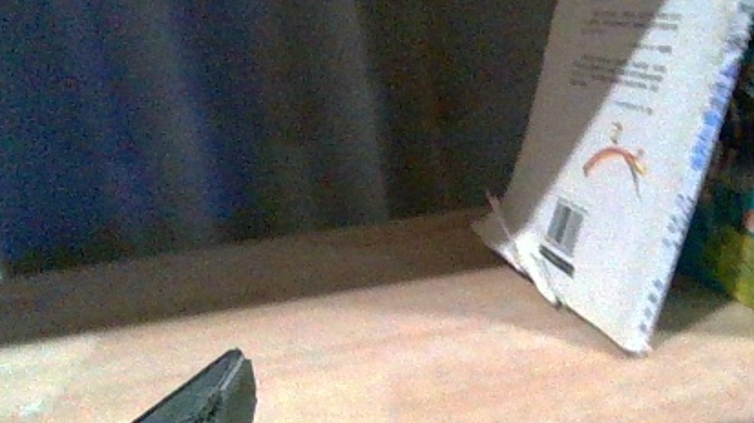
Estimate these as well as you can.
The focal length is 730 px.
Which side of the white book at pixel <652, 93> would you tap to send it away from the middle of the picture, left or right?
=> left
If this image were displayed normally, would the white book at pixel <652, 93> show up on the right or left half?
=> right
